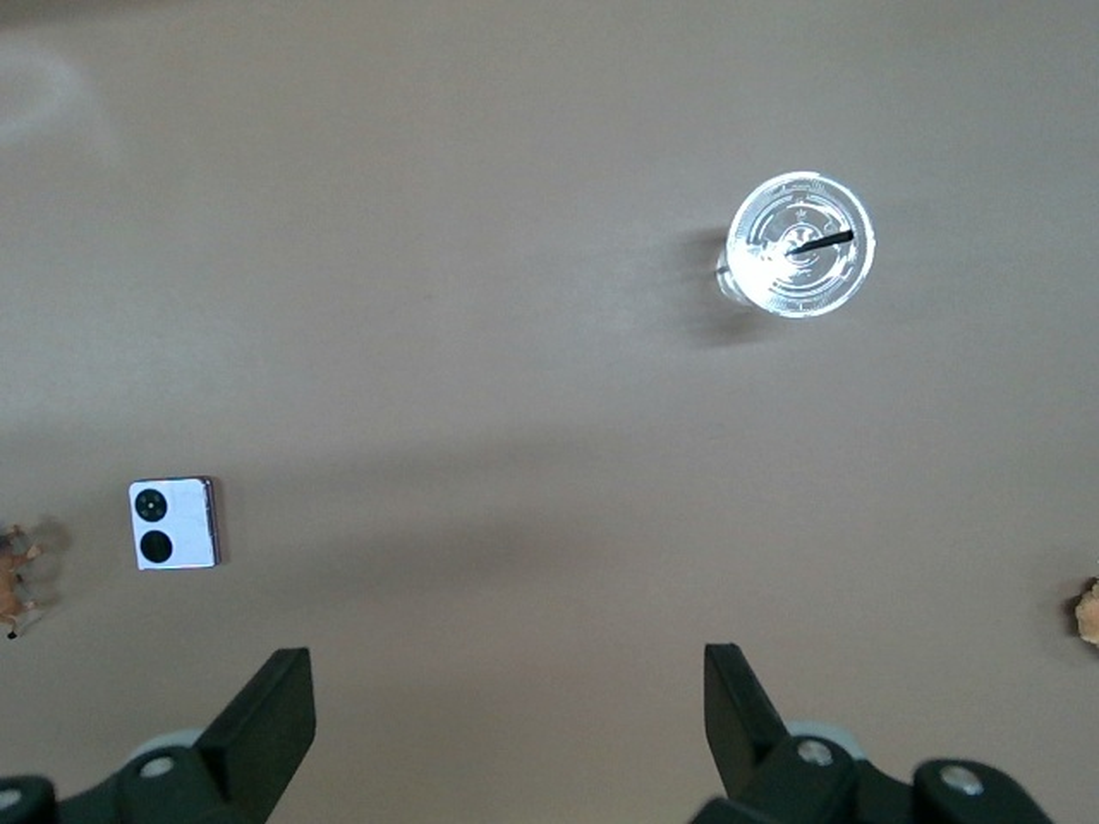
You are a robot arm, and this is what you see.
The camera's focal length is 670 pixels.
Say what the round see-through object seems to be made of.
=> clear glass or plastic
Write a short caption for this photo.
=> Gripper above a sparsely filled surface
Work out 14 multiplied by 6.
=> 84
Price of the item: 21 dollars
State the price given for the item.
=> 21 dollars
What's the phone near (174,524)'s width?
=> Maybe 8.0 centimeters.
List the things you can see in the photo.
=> folded phone, clear round container, partial figurine, tan object, gripper fingers
